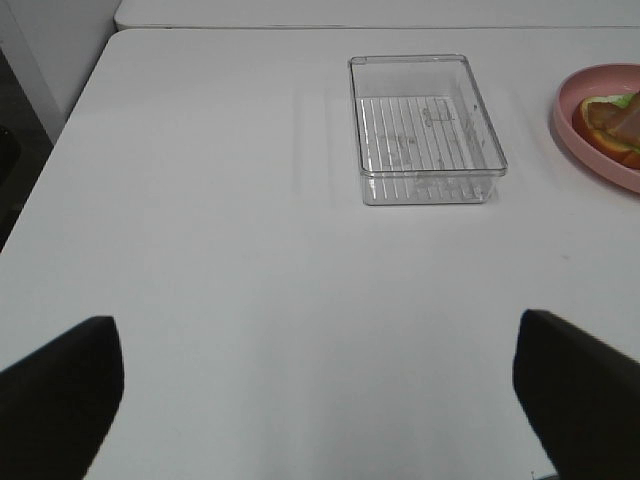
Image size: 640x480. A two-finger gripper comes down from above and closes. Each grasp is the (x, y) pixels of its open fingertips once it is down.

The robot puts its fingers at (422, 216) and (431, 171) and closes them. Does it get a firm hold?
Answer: Yes

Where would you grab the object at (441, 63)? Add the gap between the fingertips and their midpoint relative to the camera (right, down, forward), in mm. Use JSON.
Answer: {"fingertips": [[450, 130], [494, 115]], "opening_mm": 57, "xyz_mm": [165, -102, 529]}

